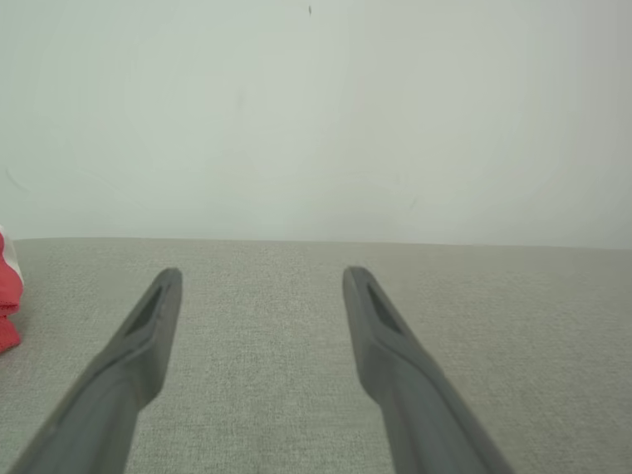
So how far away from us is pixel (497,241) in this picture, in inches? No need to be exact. 27 inches
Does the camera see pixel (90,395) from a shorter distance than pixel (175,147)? Yes
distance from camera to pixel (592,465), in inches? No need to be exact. 9 inches
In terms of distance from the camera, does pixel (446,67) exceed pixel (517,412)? Yes
